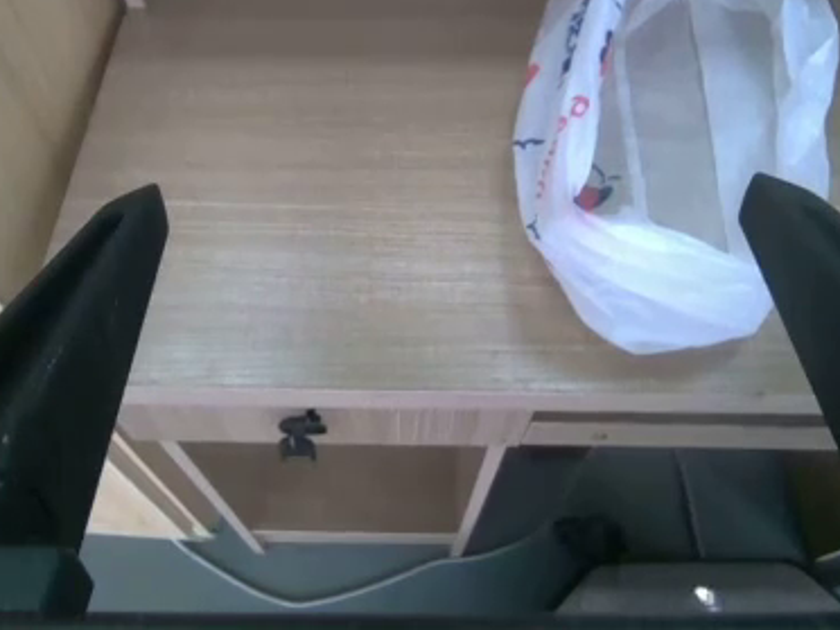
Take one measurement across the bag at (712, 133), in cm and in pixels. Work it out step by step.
Actual size ≈ 19.6 cm
Opposite edges: (513, 133), (825, 133)
Size in pixels = 825 - 513 = 312 px
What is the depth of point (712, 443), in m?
0.544
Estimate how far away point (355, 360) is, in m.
0.441
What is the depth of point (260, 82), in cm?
56.6
